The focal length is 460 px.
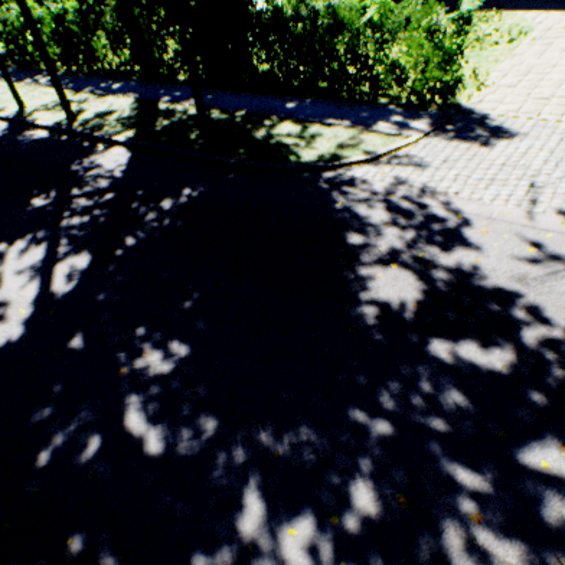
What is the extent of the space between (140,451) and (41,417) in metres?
1.35

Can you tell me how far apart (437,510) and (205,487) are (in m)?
2.01

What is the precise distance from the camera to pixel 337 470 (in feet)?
12.9

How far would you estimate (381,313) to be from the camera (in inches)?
215

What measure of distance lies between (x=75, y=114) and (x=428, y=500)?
12595 mm

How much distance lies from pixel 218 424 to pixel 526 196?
18.2ft

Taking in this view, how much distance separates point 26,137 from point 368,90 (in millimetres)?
8373

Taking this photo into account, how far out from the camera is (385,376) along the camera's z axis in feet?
15.4

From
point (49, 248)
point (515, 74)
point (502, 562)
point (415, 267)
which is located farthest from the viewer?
point (515, 74)

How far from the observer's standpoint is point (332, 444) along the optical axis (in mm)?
4149

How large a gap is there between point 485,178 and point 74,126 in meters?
9.55

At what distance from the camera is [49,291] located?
6.68 meters

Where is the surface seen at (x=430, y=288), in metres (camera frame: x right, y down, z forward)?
(1.80, 0.12, 5.69)

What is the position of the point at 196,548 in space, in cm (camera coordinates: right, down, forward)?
(-71, 221, 353)

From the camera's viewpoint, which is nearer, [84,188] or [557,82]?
[84,188]

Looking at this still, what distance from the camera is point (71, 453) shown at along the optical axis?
4423 millimetres

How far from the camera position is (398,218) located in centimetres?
700

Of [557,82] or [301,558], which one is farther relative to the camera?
[557,82]

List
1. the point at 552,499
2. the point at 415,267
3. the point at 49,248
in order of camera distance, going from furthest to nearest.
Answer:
the point at 49,248, the point at 415,267, the point at 552,499

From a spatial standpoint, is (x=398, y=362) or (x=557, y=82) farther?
(x=557, y=82)

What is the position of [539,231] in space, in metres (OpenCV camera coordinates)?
(3.40, -0.63, 6.31)

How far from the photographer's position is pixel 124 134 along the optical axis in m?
10.9

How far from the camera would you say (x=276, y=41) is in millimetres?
11809
